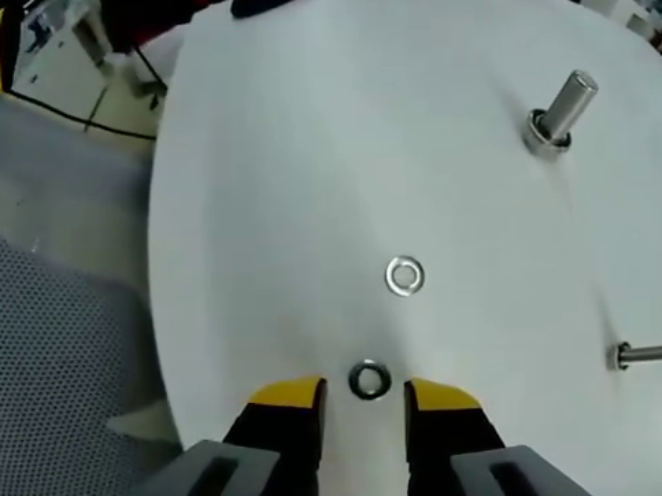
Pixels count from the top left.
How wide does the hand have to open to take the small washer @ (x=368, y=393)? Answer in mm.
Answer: 19 mm
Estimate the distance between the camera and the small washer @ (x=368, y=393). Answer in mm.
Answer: 121 mm
